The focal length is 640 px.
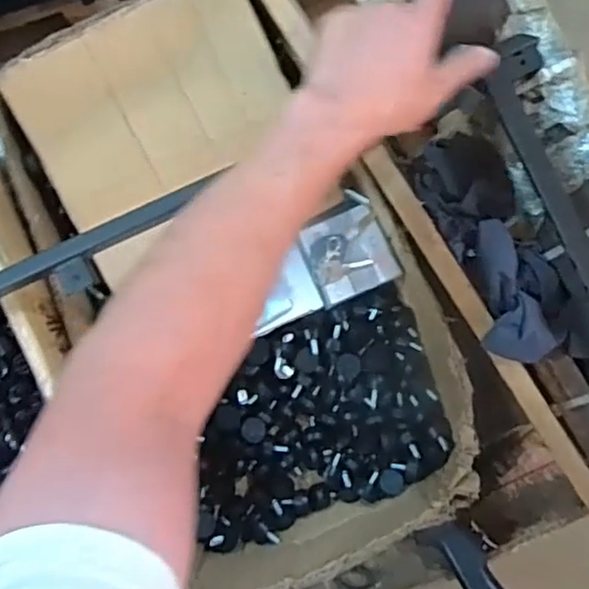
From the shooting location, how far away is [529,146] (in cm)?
54.9

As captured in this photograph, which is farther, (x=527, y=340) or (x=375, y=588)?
(x=375, y=588)

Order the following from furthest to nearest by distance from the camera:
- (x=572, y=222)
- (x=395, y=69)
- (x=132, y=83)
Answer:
(x=132, y=83), (x=572, y=222), (x=395, y=69)

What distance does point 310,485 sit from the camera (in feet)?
2.385

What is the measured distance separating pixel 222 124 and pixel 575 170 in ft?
1.103

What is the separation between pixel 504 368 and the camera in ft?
1.901

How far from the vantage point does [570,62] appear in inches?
23.07

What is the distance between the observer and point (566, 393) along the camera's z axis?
2.002ft

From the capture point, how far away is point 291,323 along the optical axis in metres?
0.712

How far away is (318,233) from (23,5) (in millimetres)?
1129

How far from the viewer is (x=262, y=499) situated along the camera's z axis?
724mm

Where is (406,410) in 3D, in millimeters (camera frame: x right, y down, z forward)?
(126, 130, 713)

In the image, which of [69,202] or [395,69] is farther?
[69,202]

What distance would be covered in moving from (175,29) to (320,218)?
0.755 ft

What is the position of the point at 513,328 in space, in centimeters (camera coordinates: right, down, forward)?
(19.3, 3.0, 56.1)

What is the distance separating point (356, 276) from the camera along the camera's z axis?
0.648 meters

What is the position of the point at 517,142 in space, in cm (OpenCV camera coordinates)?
(19.3, -13.1, 55.1)

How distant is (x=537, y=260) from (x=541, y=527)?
0.363 metres

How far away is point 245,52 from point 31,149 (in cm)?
23.9

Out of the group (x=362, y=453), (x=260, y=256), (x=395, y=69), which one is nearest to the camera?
(x=260, y=256)

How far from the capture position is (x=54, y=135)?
64.2 cm

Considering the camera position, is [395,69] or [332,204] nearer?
[395,69]

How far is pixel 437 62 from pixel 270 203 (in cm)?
19.0
